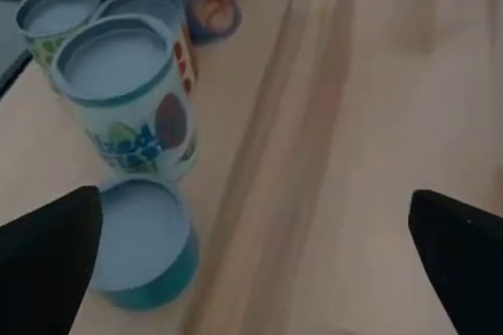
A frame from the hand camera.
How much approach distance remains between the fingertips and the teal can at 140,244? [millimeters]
approx. 86 mm
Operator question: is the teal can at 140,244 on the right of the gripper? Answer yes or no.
no
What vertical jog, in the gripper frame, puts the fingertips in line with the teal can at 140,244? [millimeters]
down by 67 mm
